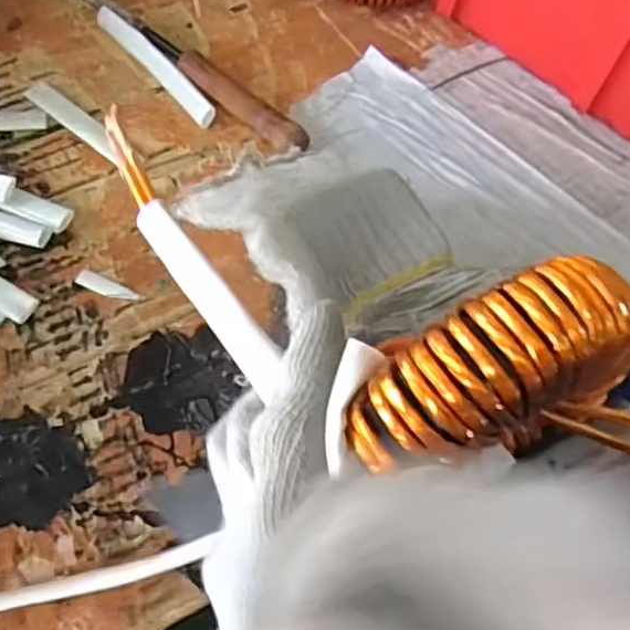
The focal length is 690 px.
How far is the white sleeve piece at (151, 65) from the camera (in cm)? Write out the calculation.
Opposite edges: (100, 8), (213, 121)
Actual size ≈ 12.1 cm
Size in the image = √((213 − 100)² + (121 − 8)²) = 160 px
Depth = focal length × actual size / size in the image = 690 × 12.1 / 160 = 52.2 cm
